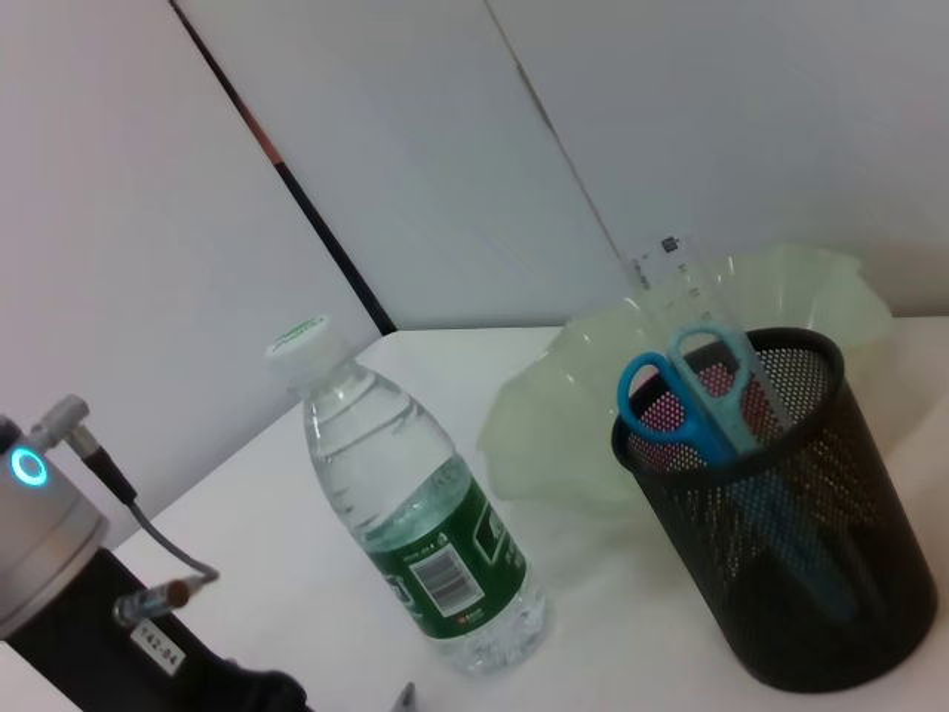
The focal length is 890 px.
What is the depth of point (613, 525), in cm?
46.4
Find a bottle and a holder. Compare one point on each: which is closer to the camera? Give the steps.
Bottle: pixel (417, 519), depth ≈ 37.7 cm
Holder: pixel (801, 564), depth ≈ 29.7 cm
Depths: 29.7 < 37.7
Closer to the camera: holder
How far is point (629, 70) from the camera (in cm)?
52.1
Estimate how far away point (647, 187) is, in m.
0.572
